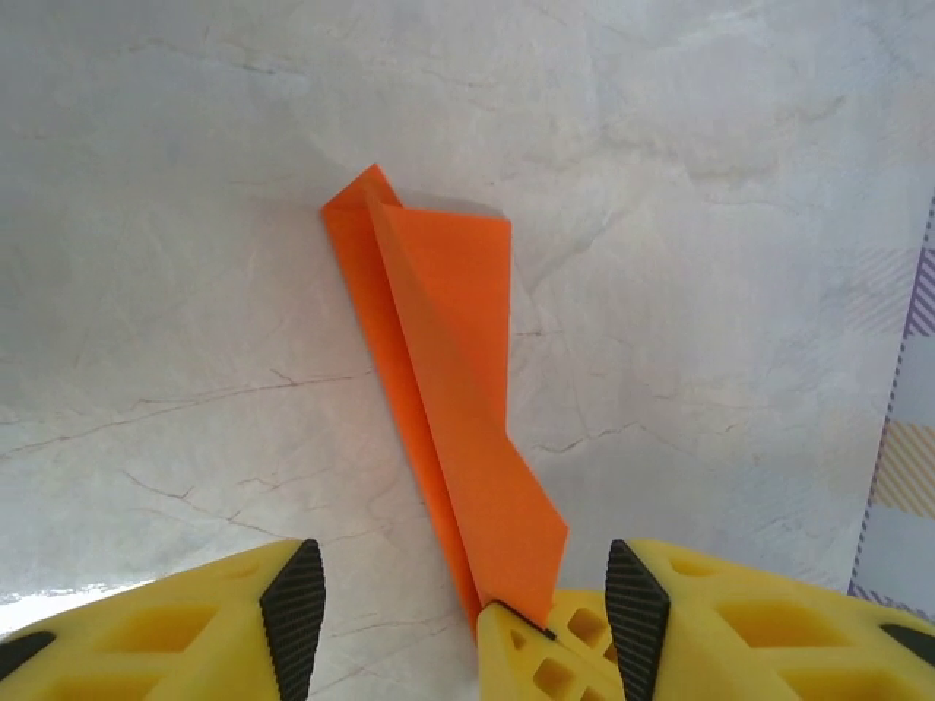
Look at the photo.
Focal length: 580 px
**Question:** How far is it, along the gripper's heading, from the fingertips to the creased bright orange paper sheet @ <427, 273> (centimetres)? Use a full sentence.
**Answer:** The forward distance from the fingertips along the approach axis to the creased bright orange paper sheet @ <427, 273> is 10.1 cm.

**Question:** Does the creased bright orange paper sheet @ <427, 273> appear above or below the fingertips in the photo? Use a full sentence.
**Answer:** In the photo, the creased bright orange paper sheet @ <427, 273> is above the fingertips.

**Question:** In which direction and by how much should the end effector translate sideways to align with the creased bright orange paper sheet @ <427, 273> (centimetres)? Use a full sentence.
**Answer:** The lateral move that lines the hand up with the creased bright orange paper sheet @ <427, 273> is 1.0 cm to the left.

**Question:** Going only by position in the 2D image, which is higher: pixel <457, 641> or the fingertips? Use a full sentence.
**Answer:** In the 2D image, the fingertips appear higher than pixel <457, 641>.

